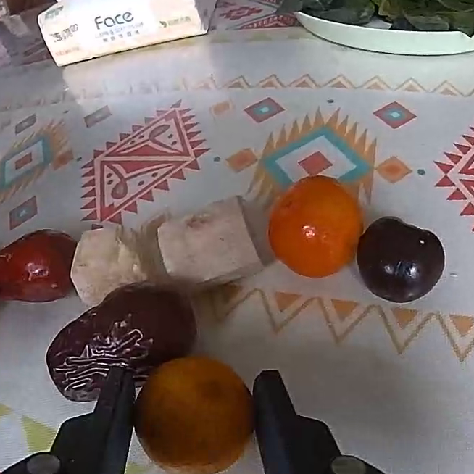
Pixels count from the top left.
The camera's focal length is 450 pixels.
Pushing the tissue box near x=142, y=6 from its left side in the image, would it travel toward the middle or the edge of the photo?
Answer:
the middle
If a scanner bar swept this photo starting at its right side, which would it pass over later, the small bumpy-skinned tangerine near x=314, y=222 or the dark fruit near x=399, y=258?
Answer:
the small bumpy-skinned tangerine
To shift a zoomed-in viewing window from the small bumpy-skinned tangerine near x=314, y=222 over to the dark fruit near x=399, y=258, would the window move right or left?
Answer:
right
